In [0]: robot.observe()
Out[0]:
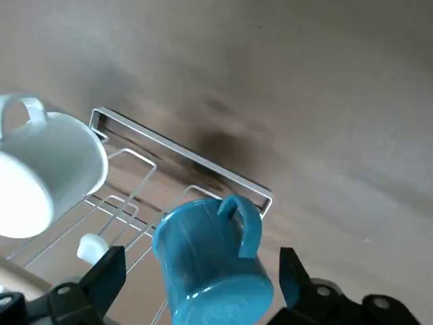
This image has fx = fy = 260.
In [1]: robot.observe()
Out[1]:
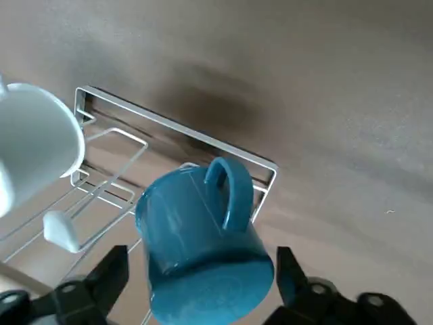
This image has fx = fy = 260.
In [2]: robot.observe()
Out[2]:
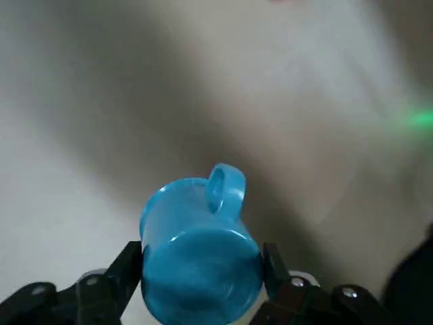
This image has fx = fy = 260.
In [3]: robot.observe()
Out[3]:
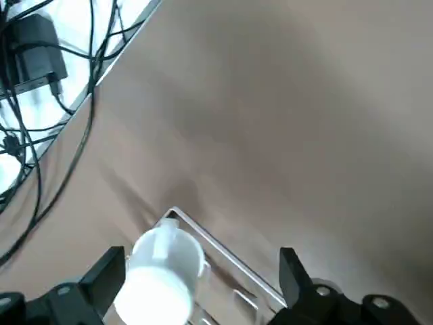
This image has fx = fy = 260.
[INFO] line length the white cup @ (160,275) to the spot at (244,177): 7.2 in.
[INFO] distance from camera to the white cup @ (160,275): 8.3 in.
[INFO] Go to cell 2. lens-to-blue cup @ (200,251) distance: 4.9 in.
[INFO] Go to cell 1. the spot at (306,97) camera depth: 9.0 in.
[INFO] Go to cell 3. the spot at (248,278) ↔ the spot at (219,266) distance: 1.7 in.
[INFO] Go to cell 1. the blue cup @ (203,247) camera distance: 4.8 in.
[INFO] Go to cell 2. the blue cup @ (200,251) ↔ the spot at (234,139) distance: 15.6 in.
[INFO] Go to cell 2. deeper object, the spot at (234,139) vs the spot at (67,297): The spot at (234,139).
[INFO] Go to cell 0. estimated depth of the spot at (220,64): 10.2 in.
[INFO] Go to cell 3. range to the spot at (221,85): 13.9 in.
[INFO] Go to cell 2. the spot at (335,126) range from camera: 23.4 in.
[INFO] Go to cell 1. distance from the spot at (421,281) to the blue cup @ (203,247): 10.6 in.
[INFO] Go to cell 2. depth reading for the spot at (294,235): 22.3 in.
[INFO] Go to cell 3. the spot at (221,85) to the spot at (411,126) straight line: 9.6 in.
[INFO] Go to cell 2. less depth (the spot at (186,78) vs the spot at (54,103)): The spot at (54,103).
